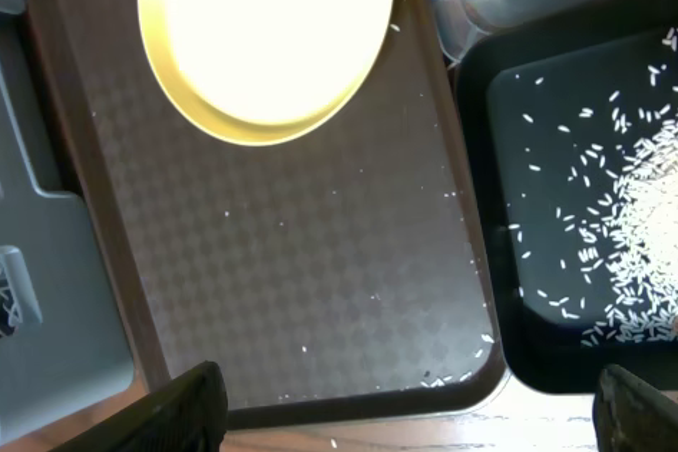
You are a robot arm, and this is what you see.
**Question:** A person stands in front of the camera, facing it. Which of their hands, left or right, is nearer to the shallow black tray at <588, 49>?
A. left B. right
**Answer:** A

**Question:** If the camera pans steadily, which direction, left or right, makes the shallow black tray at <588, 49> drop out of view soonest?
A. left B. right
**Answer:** A

